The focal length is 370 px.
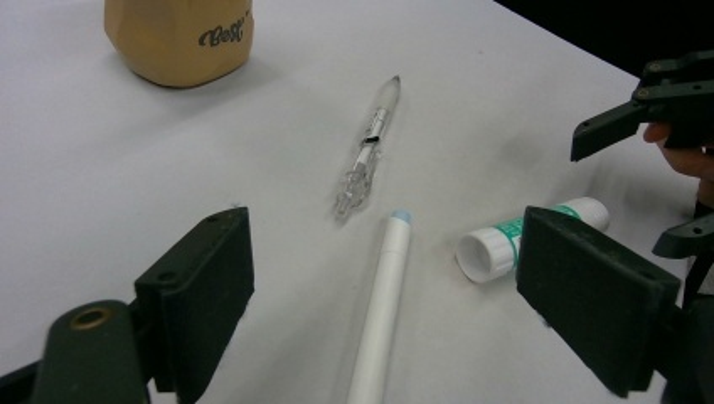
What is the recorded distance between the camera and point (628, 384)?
2.61 inches

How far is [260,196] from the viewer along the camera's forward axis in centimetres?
18.9

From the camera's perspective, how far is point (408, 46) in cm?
33.7

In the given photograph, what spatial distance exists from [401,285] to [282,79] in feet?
0.56

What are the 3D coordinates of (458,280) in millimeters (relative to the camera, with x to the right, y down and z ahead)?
(52, 40, 187)

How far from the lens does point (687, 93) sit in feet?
0.64

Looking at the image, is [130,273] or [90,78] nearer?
[130,273]

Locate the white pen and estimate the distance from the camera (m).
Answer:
(381, 312), 0.155 m

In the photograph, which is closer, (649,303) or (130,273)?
(649,303)

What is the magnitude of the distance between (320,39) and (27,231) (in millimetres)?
240

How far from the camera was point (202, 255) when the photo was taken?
0.07 meters

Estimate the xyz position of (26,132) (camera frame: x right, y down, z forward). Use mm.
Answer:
(-162, -34, 178)

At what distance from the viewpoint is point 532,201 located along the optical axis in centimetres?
24.0

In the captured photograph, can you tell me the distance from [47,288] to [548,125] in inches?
13.44

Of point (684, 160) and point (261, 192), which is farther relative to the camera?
point (684, 160)

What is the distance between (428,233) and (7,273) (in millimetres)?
183

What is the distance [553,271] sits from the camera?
0.08 meters

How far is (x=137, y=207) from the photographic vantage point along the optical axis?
167 mm
